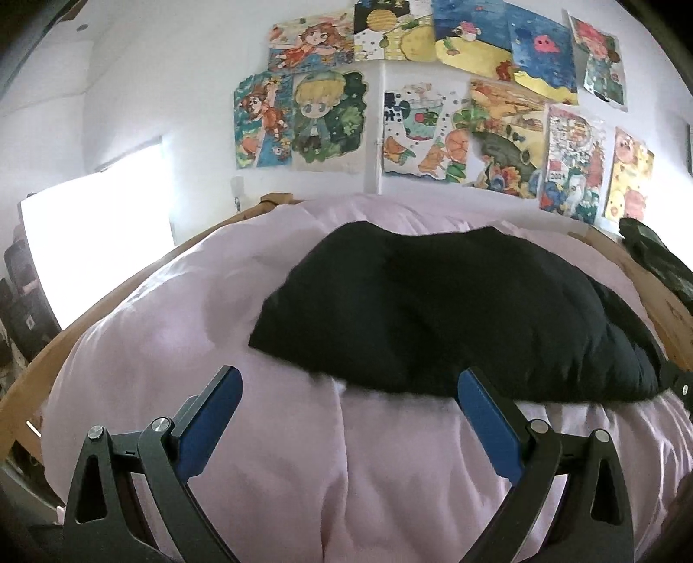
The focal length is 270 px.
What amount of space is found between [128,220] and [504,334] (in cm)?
156.8

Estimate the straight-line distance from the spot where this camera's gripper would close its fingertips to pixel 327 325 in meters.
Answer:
0.088

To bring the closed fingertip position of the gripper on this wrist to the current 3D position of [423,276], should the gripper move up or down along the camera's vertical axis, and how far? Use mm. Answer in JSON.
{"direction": "up", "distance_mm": 52}

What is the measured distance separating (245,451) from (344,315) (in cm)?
13.3

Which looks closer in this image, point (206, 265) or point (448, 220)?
point (206, 265)

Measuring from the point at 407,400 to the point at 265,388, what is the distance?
0.386 feet

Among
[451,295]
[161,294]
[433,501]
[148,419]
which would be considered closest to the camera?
[433,501]

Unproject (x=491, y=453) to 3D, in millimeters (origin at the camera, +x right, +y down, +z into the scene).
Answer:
(50, 55, 71)

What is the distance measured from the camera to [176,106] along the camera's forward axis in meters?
0.737

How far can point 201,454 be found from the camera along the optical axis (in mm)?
68

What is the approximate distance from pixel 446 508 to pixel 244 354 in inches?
8.16

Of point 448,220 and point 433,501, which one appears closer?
point 433,501

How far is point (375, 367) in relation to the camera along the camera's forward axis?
0.671 ft

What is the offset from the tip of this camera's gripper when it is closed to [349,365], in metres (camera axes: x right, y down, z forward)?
(0.002, 0.022, 0.076)

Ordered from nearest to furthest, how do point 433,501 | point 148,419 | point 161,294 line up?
point 433,501 → point 148,419 → point 161,294

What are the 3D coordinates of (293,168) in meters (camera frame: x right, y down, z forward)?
(-0.182, -0.420, 0.816)

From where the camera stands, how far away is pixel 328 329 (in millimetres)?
214

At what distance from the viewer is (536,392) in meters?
0.188

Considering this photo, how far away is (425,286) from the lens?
0.251 metres

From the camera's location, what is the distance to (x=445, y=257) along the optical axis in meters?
0.277

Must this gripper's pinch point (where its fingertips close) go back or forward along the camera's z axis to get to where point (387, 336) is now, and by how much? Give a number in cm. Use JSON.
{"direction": "forward", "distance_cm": 8.3}

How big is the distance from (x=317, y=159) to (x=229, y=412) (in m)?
0.843

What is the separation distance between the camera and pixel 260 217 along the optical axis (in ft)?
1.661

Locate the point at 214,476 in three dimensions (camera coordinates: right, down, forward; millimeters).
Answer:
(-87, 120, 129)

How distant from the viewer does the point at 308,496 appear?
0.414 ft

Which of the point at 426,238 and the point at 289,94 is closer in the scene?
the point at 426,238

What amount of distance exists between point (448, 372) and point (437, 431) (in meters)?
0.048
